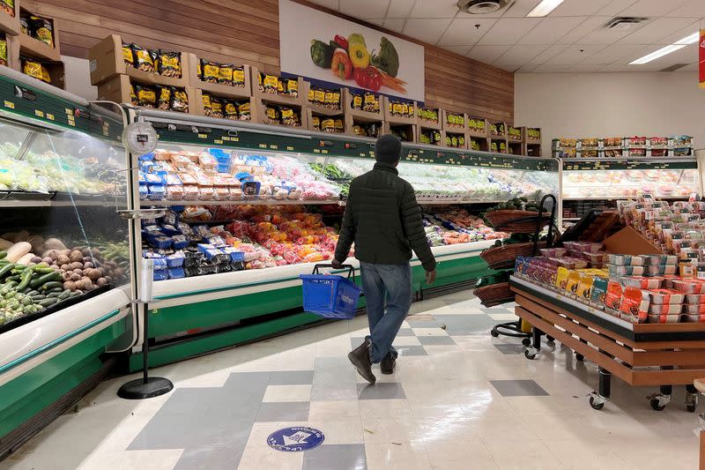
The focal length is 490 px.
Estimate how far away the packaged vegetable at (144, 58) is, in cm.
423.0
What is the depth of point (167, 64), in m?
4.449
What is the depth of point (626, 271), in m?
3.059
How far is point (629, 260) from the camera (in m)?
3.086
